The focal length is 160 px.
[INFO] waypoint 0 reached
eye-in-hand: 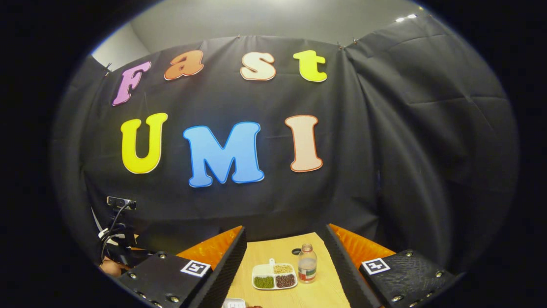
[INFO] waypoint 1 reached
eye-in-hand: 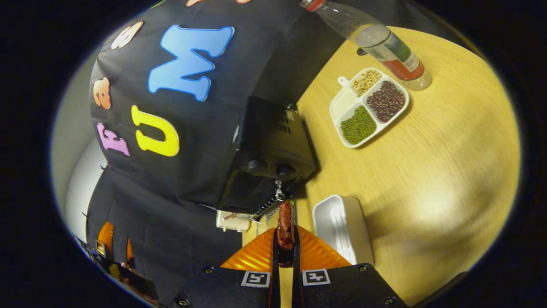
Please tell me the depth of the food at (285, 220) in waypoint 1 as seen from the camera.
The range from the camera to the food at (285, 220) in waypoint 1 is 106 mm.
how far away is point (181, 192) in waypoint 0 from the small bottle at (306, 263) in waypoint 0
Measured in 3D, the distance from the small bottle at (306, 263) in waypoint 0 to point (181, 192) in waypoint 0 is 602 mm.
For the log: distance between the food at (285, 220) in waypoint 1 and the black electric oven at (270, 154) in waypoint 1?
The black electric oven at (270, 154) in waypoint 1 lies at a distance from the food at (285, 220) in waypoint 1 of about 190 mm.
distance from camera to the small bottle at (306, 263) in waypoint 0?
The camera's distance to the small bottle at (306, 263) in waypoint 0 comes out to 341 mm.
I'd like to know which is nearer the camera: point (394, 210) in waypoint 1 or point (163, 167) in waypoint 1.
Of point (394, 210) in waypoint 1 and point (163, 167) in waypoint 1, the shallower in depth is point (394, 210) in waypoint 1.
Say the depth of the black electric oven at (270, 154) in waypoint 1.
From where the picture was taken, the black electric oven at (270, 154) in waypoint 1 is about 287 mm away.
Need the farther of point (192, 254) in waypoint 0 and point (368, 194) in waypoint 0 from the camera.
Between point (368, 194) in waypoint 0 and point (192, 254) in waypoint 0, the one that lies farther from the camera is point (368, 194) in waypoint 0.
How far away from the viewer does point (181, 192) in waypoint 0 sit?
The estimated depth of point (181, 192) in waypoint 0 from the camera is 609 mm.
